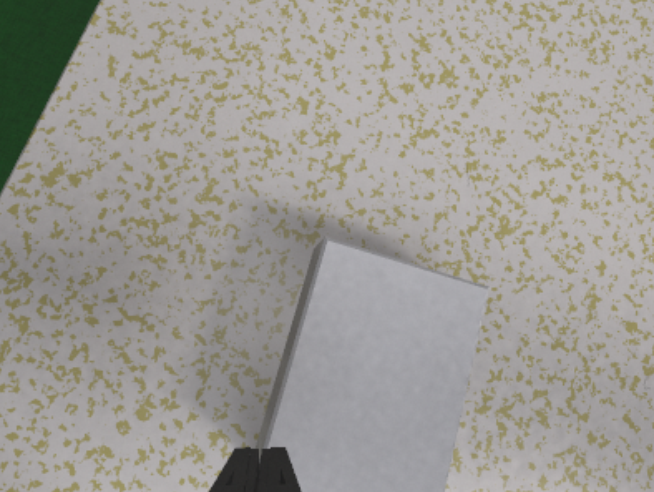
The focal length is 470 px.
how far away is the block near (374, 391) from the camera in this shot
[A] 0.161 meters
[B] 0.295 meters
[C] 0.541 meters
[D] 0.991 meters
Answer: A
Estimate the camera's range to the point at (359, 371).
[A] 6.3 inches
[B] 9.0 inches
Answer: A
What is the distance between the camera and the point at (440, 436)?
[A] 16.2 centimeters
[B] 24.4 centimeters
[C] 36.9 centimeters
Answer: A
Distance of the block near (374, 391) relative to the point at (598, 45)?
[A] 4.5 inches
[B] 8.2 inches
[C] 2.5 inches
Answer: B
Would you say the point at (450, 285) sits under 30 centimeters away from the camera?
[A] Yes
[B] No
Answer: A
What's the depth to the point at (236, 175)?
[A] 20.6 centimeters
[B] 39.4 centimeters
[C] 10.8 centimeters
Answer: A
